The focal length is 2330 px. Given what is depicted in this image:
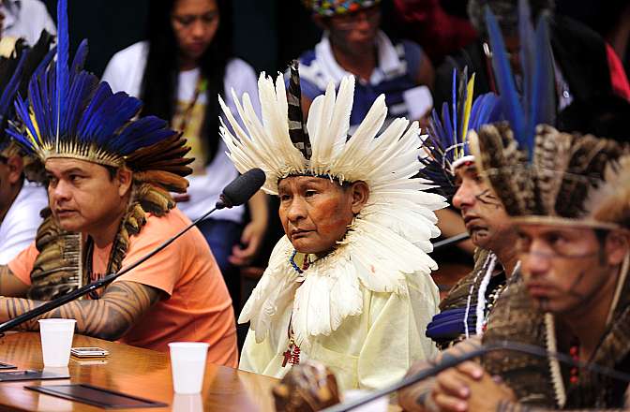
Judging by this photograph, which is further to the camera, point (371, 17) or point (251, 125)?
point (371, 17)

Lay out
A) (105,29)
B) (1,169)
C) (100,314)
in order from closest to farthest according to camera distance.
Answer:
(100,314) → (1,169) → (105,29)

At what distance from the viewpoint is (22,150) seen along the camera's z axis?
9562 mm

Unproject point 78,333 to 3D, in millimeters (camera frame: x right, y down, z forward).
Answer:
(-776, 419, 7633)

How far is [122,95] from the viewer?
8.09 meters

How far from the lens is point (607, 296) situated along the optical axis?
4410 millimetres

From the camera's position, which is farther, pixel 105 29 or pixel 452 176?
pixel 105 29

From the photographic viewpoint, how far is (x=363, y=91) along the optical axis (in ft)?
36.1

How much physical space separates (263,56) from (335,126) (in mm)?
6657

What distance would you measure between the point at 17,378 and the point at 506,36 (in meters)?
4.76

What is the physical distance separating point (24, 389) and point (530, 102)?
1.76 m

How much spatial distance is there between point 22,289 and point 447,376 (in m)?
4.68

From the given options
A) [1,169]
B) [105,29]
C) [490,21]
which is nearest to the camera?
[490,21]

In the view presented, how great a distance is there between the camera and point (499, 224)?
20.4 ft

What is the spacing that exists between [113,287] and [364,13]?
3.53 m

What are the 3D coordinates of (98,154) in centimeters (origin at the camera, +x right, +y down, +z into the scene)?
(-77, -18, 828)

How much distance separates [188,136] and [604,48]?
9.97 ft

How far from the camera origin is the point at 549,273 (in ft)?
14.2

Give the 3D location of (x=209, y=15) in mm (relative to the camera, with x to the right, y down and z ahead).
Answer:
(-515, -931, 11367)

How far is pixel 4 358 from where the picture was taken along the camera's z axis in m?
6.71

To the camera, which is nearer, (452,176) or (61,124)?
(452,176)

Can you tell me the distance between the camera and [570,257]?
4.30 metres

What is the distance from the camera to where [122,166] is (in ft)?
27.5
